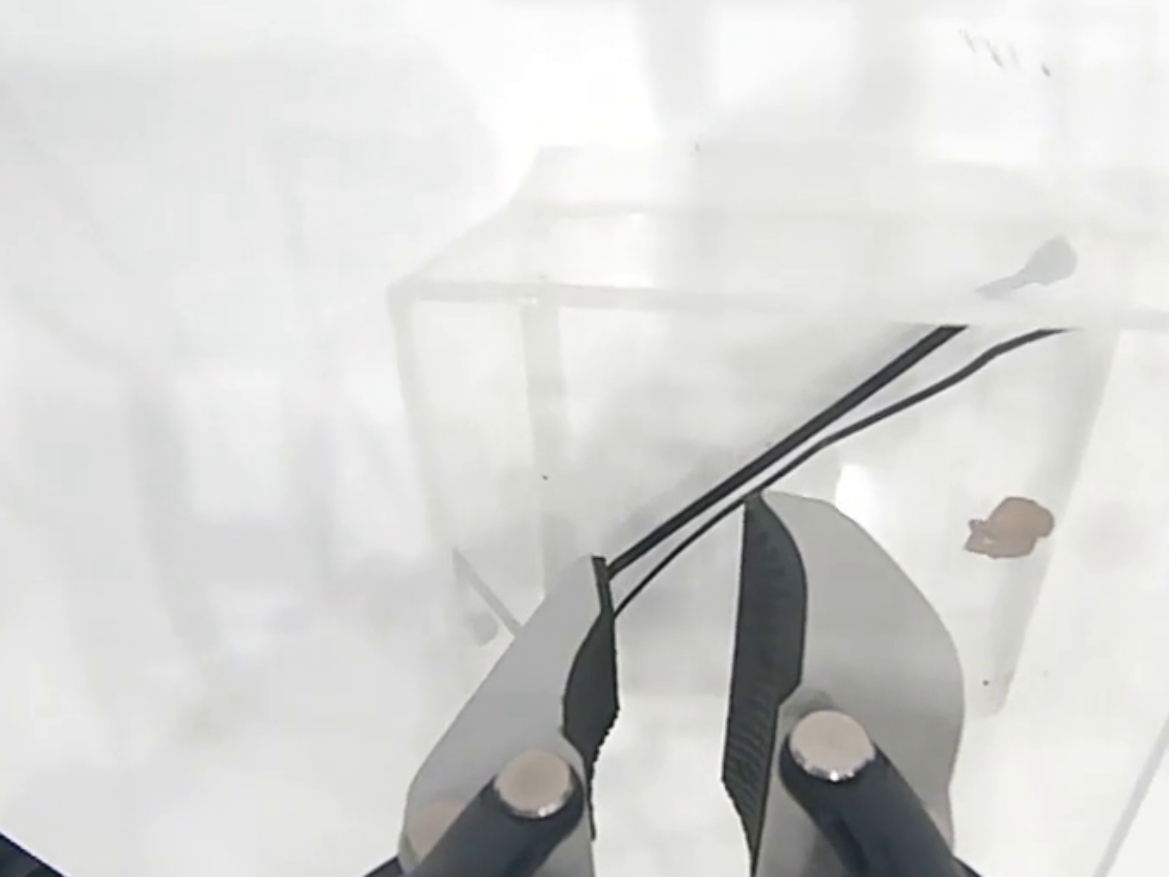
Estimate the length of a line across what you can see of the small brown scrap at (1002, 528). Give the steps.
Physical span ≈ 1.5 cm
Edge pixels: (969, 528), (1054, 528)
Apparent span = 1054 - 969 = 85 px
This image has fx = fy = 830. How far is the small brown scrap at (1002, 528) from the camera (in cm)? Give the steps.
Distance = focal length × physical span / apparent span = 830 × 1.5 / 85 = 14.6 cm
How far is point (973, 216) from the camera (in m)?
0.114
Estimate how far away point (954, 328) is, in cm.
12.3
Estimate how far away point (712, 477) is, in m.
0.140
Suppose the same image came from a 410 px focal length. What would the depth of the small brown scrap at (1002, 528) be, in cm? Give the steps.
Distance = focal length × physical span / apparent span = 410 × 1.5 / 85 = 7.2 cm
